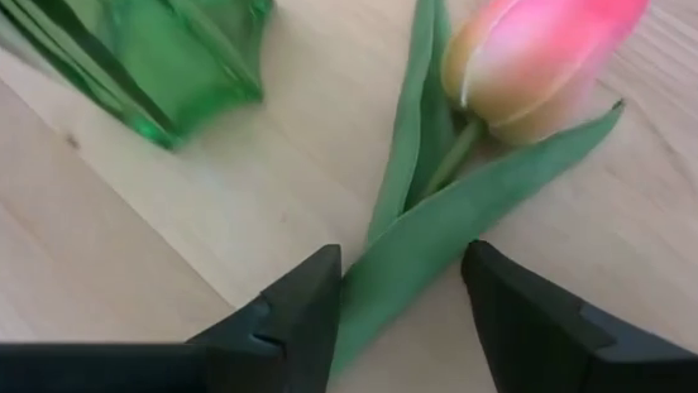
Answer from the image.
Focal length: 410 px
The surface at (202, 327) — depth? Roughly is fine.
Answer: That's 111 millimetres.
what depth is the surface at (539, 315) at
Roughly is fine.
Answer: About 69 millimetres.
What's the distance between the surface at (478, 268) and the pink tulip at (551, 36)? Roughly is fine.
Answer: Approximately 54 millimetres.
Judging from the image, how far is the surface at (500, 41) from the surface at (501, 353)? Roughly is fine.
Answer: approx 66 millimetres
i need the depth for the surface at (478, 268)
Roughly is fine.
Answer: 96 millimetres from the camera.
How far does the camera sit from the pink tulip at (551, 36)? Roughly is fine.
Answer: About 84 millimetres from the camera.
